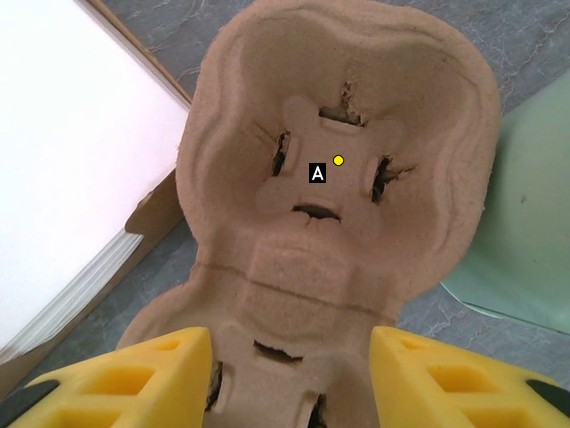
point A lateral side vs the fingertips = Right
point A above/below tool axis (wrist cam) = Up by 1 inch
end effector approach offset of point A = 3 inches
